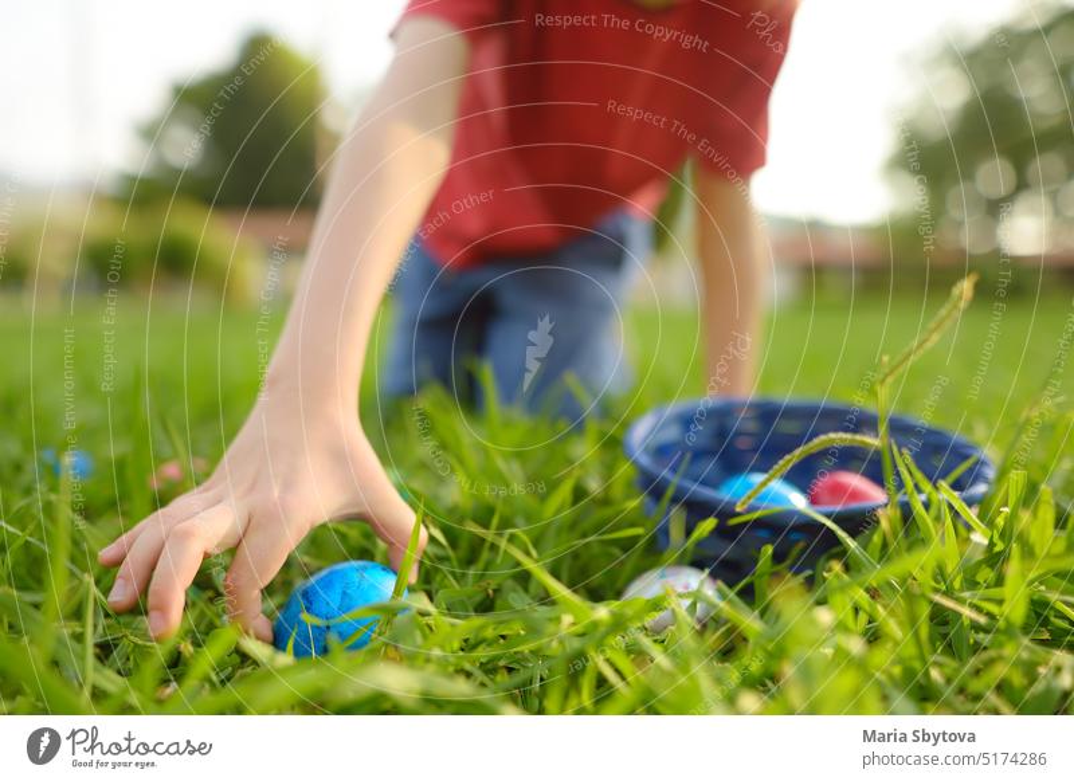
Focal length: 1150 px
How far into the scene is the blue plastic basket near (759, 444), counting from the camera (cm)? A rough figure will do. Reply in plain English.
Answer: In this image, the depth of the blue plastic basket near (759, 444) is roughly 66 cm.
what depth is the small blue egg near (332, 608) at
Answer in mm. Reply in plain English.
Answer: Along the camera's viewing axis, the small blue egg near (332, 608) is 458 mm out.
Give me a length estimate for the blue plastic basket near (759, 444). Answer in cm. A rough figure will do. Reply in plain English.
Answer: Along its longest axis, the blue plastic basket near (759, 444) measures 19 cm.
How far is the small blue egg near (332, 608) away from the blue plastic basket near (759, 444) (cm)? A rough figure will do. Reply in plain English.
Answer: The distance of the small blue egg near (332, 608) from the blue plastic basket near (759, 444) is about 30 cm.
